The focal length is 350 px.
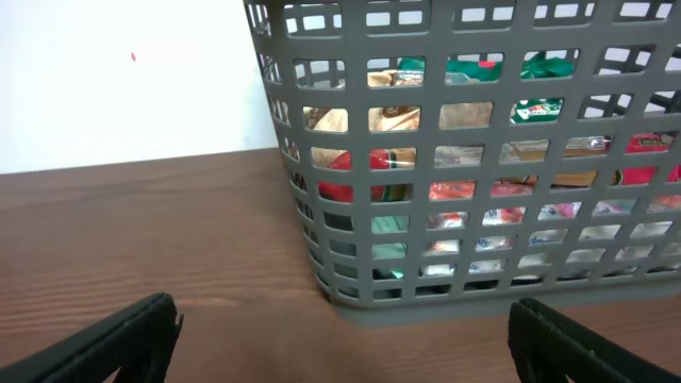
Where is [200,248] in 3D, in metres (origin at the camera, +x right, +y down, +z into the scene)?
(-0.158, 0.062, 0.382)

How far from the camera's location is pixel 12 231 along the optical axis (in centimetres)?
42.2

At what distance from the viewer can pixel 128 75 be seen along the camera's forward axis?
52.7 cm

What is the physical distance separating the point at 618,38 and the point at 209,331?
1.087 ft

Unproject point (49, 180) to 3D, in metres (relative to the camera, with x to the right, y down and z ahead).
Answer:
(-0.457, -0.019, 0.532)

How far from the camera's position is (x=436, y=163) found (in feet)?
0.651

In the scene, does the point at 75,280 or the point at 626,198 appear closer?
the point at 626,198

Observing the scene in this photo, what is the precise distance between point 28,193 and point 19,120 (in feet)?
0.422

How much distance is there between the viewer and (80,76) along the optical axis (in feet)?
1.700

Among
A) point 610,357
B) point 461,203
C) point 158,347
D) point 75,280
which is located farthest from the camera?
point 75,280

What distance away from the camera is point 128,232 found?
412 millimetres

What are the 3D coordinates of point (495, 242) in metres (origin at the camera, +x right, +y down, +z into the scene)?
(0.105, 0.034, 0.238)

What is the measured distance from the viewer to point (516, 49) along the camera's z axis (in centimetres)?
15.3

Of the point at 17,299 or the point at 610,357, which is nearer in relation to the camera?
the point at 610,357

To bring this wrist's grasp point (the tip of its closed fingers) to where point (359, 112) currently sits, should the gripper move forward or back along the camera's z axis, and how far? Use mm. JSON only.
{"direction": "forward", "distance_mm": 74}

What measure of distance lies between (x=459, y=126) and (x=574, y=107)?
56 millimetres

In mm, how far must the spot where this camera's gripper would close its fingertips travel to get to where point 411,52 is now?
116

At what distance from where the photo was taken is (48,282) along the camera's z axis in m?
0.346

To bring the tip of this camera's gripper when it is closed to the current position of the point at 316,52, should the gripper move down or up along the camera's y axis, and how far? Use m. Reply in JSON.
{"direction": "up", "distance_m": 0.096}

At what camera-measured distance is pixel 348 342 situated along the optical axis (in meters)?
0.279

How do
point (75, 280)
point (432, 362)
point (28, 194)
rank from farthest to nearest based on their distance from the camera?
1. point (28, 194)
2. point (75, 280)
3. point (432, 362)

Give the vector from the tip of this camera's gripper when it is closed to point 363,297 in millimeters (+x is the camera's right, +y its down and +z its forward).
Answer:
(16, 46, 169)

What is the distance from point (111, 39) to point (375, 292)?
0.526 meters

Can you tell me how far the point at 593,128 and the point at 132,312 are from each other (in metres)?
0.216

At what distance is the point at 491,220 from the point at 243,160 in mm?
437

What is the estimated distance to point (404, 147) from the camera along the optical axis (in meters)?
0.182

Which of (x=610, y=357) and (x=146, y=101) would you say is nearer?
(x=610, y=357)
